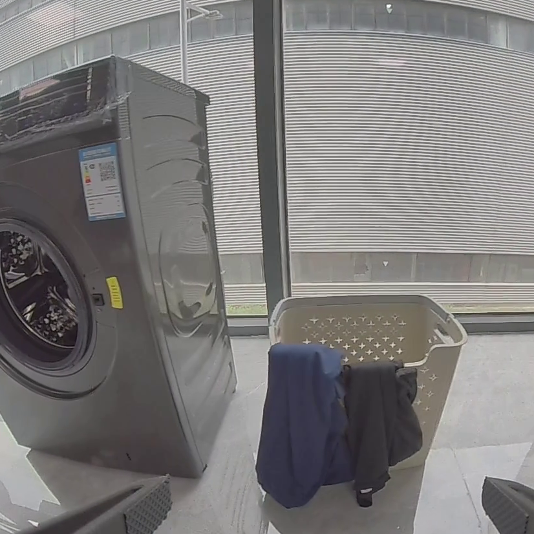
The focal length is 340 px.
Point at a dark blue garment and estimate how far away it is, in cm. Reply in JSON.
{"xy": [301, 456], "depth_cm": 59.2}
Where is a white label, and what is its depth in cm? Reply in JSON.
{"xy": [99, 163], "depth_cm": 40.8}
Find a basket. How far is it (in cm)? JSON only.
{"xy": [414, 331], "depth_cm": 82.4}
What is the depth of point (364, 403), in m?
0.576
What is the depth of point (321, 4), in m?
0.890
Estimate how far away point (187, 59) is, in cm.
94.2
